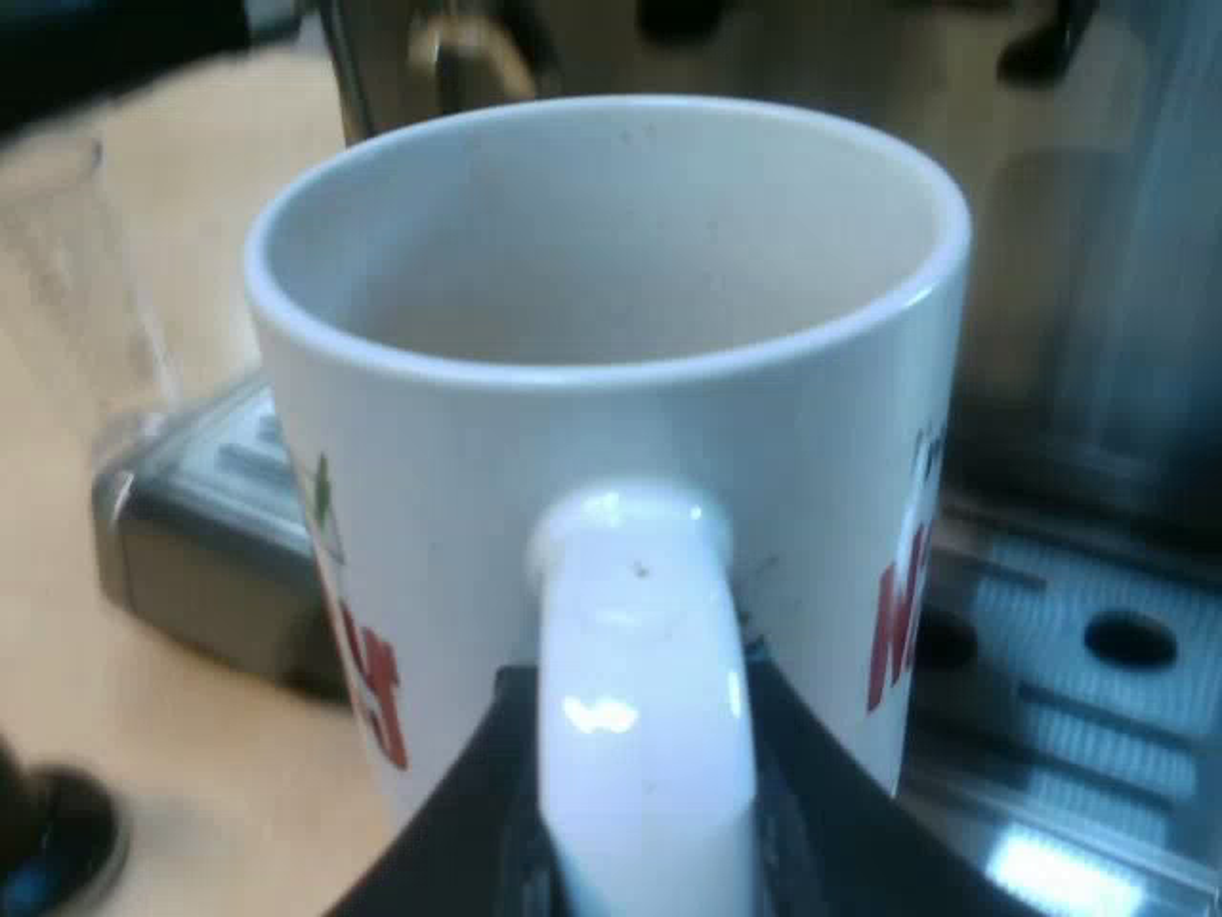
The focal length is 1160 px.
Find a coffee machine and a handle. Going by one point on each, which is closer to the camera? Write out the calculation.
Coffee machine: pixel (1066, 721), depth ~ 23.3 cm
Handle: pixel (646, 753), depth ~ 8.9 cm
Compare the depths: 8.9 < 23.3
Closer: handle
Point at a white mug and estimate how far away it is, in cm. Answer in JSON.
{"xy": [652, 390], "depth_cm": 11.6}
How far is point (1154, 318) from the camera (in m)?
0.272
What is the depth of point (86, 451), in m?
0.421
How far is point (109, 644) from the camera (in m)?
0.346
